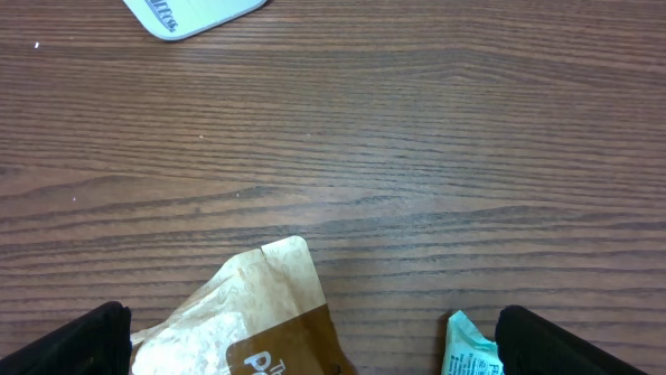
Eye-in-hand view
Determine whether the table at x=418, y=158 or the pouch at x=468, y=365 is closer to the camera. the pouch
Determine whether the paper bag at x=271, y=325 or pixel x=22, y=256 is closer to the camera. the paper bag at x=271, y=325
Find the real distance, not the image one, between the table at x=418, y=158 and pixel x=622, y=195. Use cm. about 12.2 cm
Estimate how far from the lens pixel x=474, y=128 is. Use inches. about 9.1 in
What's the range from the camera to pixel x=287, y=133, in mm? about 238 mm
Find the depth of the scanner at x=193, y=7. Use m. about 0.233 m
